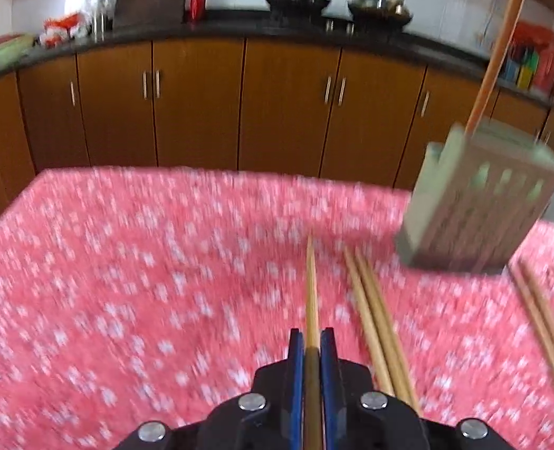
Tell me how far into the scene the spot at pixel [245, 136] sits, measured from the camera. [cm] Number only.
138.6
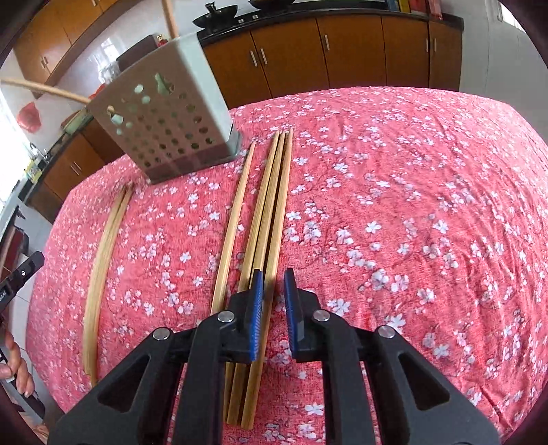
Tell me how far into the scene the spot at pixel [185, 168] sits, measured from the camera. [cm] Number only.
22.7
